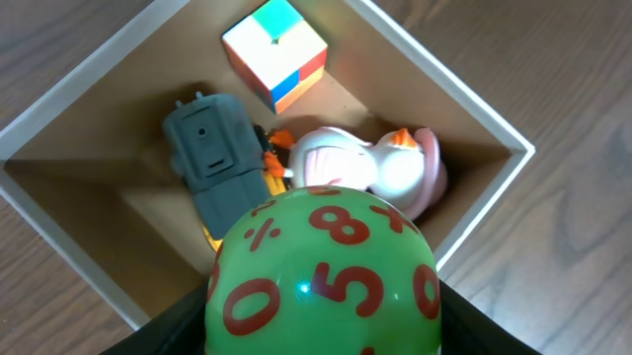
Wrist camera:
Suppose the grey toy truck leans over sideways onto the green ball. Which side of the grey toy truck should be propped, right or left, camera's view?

right

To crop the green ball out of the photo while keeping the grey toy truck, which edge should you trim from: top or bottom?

bottom

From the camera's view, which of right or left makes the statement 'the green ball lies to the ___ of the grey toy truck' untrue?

left

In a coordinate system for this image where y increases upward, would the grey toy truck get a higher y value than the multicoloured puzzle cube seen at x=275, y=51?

no

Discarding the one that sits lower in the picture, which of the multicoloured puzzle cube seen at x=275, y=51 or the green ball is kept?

the multicoloured puzzle cube

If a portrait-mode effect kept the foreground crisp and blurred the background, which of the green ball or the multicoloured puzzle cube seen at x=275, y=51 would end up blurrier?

the multicoloured puzzle cube

